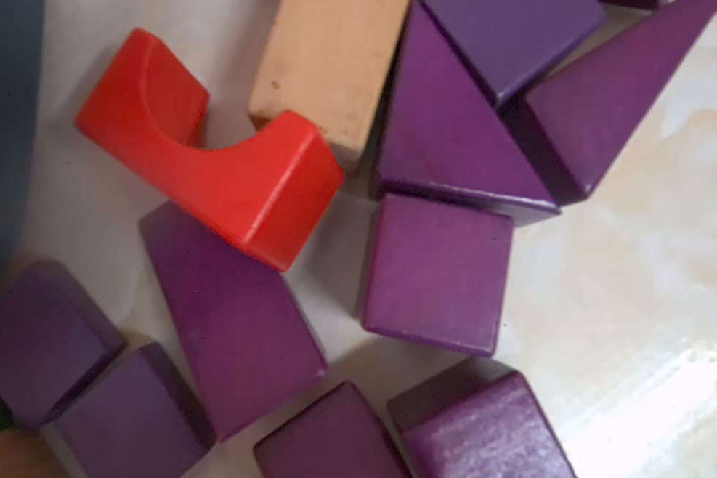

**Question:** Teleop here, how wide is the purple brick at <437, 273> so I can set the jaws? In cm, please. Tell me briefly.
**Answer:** Something like 3.0 cm.

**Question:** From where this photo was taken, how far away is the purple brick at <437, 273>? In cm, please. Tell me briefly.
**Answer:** Close to 10.7 cm.

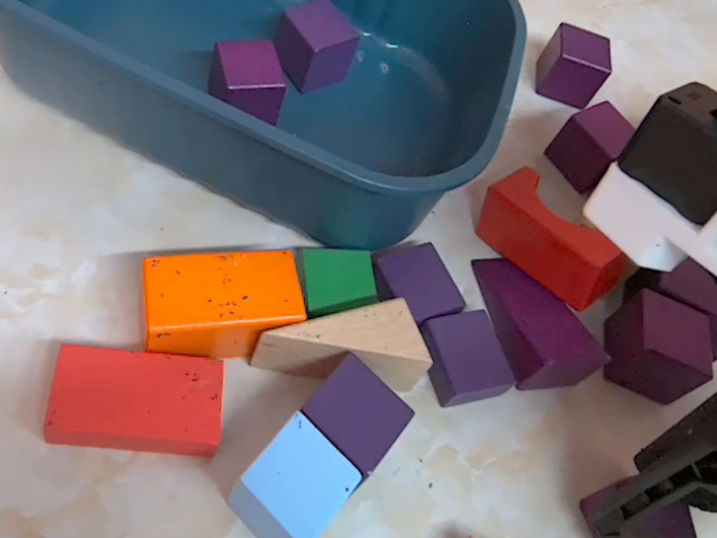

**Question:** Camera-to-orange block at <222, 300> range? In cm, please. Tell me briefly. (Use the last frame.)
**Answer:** Close to 25.0 cm.

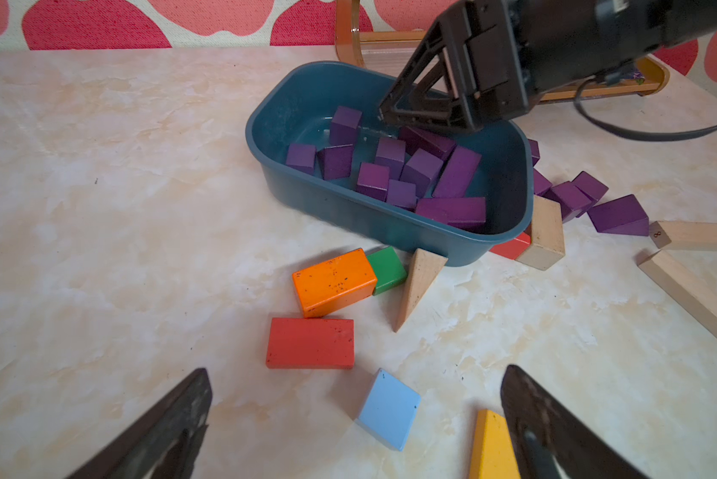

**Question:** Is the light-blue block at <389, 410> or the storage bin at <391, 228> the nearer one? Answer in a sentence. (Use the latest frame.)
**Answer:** The light-blue block is closer to the camera.

